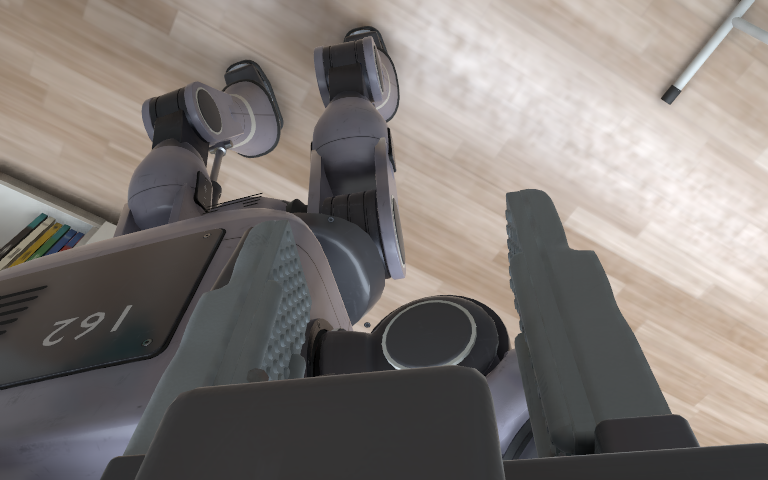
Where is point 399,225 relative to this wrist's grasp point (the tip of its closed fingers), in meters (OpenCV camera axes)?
(0.016, -0.022, 0.635)

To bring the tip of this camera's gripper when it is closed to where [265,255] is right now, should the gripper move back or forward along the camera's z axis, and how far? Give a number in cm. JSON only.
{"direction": "back", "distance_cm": 1.8}

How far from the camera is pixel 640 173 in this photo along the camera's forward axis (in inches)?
61.64

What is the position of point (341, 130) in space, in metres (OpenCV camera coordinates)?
(-0.059, -0.153, 0.835)

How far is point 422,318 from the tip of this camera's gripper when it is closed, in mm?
210

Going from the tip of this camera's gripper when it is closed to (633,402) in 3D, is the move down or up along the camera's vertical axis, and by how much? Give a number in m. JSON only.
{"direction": "down", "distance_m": 0.021}

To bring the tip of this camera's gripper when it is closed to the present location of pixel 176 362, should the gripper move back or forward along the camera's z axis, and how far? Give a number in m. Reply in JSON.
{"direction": "back", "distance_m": 0.047}

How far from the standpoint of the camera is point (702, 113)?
4.874 ft

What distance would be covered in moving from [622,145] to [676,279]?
0.469 m

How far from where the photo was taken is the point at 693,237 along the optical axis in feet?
5.435

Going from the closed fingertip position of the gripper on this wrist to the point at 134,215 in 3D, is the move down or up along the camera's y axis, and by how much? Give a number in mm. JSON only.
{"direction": "up", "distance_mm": 39}

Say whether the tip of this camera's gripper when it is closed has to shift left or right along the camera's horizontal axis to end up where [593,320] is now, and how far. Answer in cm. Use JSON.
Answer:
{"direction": "right", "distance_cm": 3.1}

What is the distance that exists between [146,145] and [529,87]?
0.983 meters

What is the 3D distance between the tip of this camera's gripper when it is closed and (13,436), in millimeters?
253

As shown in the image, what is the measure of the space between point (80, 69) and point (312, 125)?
57.4 cm

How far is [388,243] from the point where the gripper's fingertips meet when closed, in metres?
0.580

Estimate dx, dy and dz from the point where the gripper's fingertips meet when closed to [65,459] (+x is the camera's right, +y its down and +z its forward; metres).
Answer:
(-0.161, 0.105, 0.134)

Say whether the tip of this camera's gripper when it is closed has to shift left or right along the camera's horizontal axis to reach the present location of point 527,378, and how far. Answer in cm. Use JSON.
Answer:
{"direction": "right", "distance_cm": 2.5}

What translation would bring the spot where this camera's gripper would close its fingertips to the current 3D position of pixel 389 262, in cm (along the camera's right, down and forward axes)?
(0.2, 2.5, 59.1)

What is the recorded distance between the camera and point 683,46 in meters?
1.408
